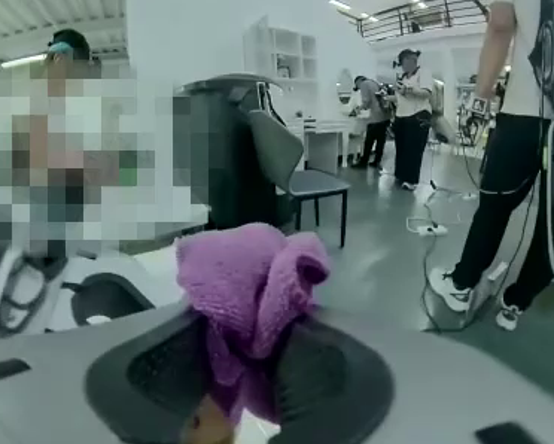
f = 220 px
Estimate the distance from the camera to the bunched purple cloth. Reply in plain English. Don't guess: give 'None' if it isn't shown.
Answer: The camera is separated from the bunched purple cloth by 9 centimetres.
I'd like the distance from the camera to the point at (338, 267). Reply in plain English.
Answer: The point at (338, 267) sits 126 centimetres from the camera.
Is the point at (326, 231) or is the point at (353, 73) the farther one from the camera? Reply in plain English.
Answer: Of the point at (326, 231) and the point at (353, 73), the one farther from the camera is the point at (353, 73).
